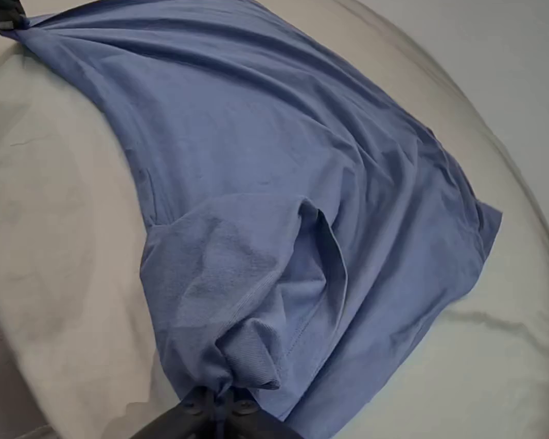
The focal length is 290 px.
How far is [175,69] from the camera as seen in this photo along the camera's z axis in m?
0.285

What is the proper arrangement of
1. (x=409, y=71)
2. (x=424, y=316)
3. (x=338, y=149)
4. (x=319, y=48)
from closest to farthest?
1. (x=424, y=316)
2. (x=338, y=149)
3. (x=319, y=48)
4. (x=409, y=71)

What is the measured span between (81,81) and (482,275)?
22.10 inches

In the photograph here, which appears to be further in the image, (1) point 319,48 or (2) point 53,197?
(1) point 319,48

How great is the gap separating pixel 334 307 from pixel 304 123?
206 mm

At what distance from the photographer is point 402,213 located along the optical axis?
32.6 centimetres

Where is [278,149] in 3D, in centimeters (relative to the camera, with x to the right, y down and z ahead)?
(0.5, -6.7, 28.0)

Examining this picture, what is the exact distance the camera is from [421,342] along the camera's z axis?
0.258m

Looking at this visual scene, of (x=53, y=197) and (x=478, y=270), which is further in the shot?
(x=478, y=270)

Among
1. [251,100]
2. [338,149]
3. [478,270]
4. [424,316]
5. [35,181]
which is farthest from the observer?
[478,270]

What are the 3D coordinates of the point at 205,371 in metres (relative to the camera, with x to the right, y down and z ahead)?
(-0.025, 0.058, 0.098)

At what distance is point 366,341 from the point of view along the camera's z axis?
8.86 inches

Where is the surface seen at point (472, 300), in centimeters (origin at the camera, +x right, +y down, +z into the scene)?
(27.2, 9.5, 33.2)

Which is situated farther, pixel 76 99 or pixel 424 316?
pixel 424 316

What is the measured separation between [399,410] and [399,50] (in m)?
1.077

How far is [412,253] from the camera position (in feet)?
1.005

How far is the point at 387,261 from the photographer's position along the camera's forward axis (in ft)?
0.930

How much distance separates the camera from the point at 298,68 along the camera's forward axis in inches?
15.91

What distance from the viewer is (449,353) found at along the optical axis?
0.876 ft

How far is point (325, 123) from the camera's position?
1.124ft

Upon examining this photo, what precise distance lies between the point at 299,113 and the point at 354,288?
20.4 centimetres

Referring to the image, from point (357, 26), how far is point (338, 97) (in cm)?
66.1

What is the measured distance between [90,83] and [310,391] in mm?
330
